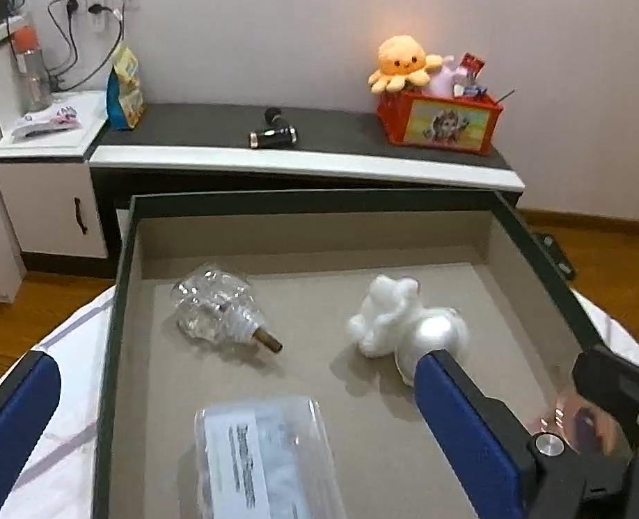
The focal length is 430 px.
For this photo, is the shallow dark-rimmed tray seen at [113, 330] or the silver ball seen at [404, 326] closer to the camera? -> The shallow dark-rimmed tray.
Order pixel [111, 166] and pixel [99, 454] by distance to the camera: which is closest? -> Pixel [99, 454].
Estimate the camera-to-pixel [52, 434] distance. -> 187 mm.
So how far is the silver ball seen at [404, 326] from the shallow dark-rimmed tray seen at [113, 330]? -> 153 mm.
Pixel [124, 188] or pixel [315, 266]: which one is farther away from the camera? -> Pixel [124, 188].
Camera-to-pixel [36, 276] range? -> 1129 mm.
